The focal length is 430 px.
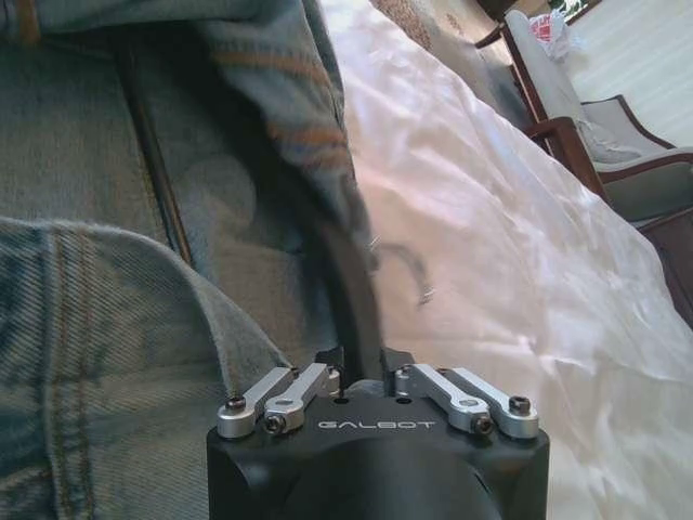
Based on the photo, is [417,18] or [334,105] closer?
[334,105]

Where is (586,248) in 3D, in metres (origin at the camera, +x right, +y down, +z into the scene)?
(0.451, -0.027, 0.775)

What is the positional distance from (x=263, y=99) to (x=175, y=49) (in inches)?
2.66

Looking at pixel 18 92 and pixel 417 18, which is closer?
pixel 18 92

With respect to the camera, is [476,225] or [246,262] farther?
[476,225]

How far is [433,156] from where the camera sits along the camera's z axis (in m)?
0.477

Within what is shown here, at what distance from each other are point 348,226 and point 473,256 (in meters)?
0.207

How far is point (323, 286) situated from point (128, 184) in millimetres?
131

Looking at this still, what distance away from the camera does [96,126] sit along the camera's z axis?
230 millimetres

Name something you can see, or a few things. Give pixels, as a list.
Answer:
- hanger (352, 287)

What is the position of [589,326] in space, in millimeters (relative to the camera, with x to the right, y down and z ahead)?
(336, 86, 570)

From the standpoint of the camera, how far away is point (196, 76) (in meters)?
0.266

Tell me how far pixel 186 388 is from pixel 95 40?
0.659 ft

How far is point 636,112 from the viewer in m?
3.119

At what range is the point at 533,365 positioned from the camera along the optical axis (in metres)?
0.417

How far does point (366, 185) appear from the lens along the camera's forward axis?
0.386 metres

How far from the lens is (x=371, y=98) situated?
452mm

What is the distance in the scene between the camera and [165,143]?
252 mm
